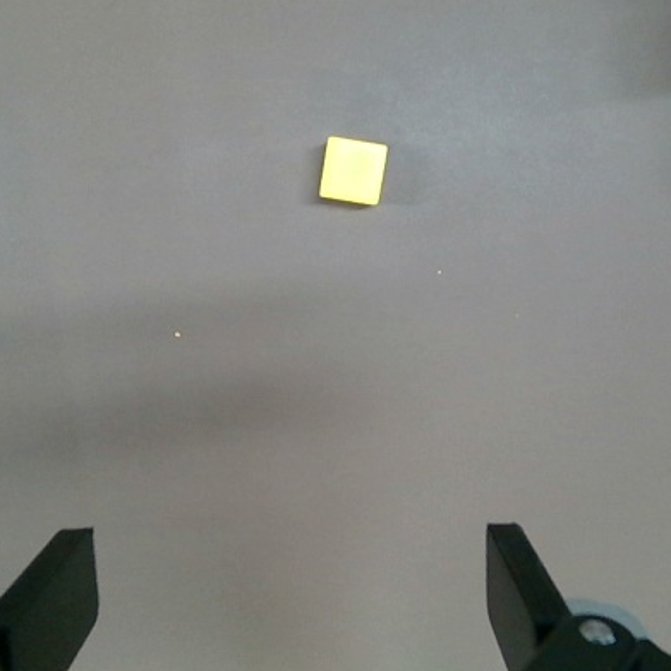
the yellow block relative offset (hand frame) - Right by 2.8 centimetres, up by 11.1 centimetres, forward by 38.9 centimetres
